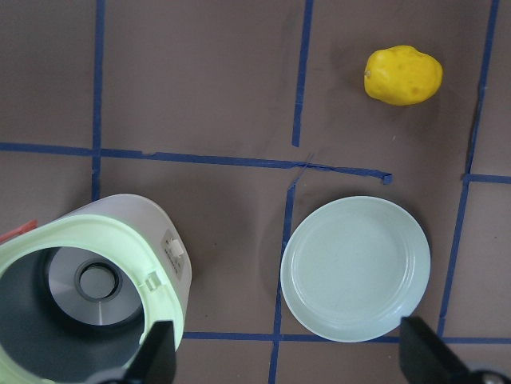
Distance from the fingertips to the plate at (357, 262): 36.1 centimetres.
